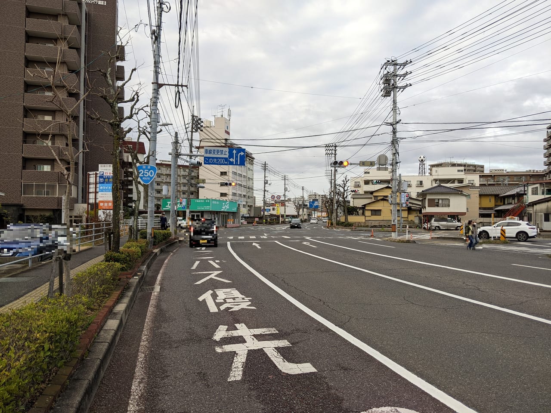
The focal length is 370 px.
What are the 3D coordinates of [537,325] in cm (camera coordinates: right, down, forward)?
(397, 180, 566)

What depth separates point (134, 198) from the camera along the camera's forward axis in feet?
236

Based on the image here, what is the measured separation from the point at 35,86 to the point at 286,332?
128 feet

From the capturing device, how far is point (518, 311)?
6520 millimetres

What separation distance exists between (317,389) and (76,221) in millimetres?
32604

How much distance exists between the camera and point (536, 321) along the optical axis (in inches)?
232

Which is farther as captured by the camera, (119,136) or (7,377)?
(119,136)

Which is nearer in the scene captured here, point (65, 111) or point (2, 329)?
point (2, 329)

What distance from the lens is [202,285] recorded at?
30.6 feet

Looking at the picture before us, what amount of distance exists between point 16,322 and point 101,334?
1368mm

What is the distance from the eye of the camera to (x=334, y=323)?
588 cm

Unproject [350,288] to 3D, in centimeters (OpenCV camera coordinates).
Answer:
(176, 192, 873)

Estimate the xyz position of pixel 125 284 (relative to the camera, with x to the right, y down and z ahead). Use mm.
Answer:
(-3282, 1704, 8141)

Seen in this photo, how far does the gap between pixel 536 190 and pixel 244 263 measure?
45.8m

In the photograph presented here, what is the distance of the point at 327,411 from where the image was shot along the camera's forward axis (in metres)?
3.24

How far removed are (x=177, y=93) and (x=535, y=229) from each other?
88.1ft

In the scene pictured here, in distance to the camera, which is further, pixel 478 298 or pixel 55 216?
pixel 55 216

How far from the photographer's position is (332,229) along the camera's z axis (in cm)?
5241

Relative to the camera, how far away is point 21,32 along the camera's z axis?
33344mm

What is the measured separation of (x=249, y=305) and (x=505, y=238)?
84.0ft

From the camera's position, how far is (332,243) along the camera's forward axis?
24.0 metres

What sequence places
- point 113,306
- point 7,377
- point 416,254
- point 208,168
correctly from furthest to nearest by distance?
1. point 208,168
2. point 416,254
3. point 113,306
4. point 7,377

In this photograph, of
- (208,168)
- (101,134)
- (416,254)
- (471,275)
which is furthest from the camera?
(208,168)
